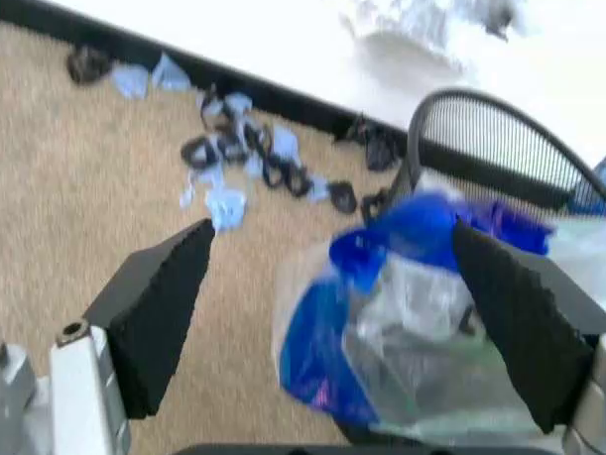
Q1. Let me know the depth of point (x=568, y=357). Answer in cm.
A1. 7.6

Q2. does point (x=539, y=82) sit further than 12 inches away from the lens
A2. yes

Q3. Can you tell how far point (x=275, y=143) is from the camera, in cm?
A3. 57.0

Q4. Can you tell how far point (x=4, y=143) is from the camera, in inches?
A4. 17.0

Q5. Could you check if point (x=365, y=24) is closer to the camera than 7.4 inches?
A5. no

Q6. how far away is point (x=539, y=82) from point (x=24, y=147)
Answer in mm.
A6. 812

